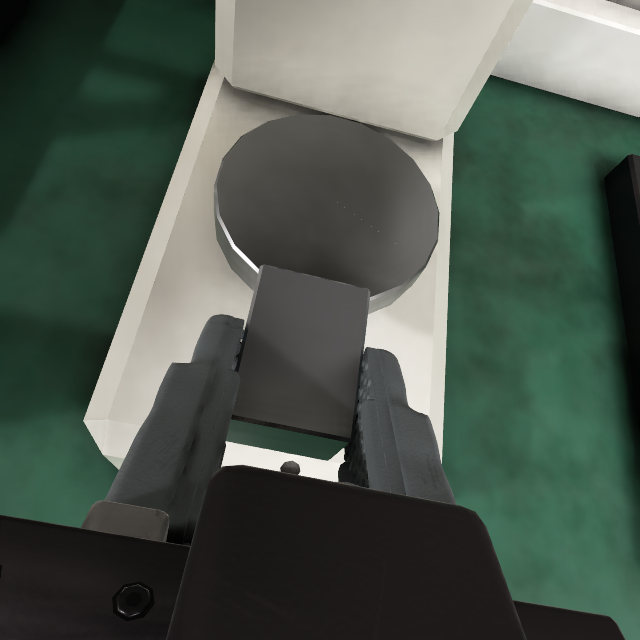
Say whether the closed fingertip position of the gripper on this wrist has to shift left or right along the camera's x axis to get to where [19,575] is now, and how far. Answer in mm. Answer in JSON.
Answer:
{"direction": "left", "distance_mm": 28}

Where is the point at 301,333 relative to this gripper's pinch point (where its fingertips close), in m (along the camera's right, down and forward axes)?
(0.002, -0.012, -0.008)

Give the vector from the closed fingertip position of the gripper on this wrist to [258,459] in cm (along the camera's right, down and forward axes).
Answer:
(-2.5, 5.8, 10.8)

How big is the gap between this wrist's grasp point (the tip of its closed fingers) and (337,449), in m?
0.03

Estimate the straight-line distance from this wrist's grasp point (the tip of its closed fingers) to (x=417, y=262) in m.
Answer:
0.10

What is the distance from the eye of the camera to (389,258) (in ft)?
0.76

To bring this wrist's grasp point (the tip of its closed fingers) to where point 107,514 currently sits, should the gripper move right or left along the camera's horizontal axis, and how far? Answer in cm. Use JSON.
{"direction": "left", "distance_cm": 2.6}

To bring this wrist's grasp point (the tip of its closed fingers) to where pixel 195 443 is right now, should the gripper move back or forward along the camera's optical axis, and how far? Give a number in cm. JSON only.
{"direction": "back", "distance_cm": 5.8}

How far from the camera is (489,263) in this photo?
46.1 centimetres

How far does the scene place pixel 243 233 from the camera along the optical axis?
222 millimetres

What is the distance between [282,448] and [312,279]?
0.05 m

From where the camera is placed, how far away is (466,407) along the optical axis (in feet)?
1.30

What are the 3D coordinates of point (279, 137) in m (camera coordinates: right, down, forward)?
(-0.020, -0.090, 0.249)

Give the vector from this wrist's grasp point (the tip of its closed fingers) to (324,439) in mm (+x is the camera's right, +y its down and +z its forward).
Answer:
(9, 18, -17)

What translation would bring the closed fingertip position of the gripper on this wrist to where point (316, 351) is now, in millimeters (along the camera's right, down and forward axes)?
(6, -6, -10)

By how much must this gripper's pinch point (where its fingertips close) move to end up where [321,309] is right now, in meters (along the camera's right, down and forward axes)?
(0.008, -0.019, -0.003)

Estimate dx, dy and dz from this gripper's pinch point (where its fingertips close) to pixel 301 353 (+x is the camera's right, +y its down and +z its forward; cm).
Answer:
(0.2, -0.6, -1.1)

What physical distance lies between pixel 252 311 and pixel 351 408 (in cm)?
4.0

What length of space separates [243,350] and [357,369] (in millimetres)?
34

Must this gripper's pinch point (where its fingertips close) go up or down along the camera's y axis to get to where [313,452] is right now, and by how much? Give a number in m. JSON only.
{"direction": "down", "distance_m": 0.025}
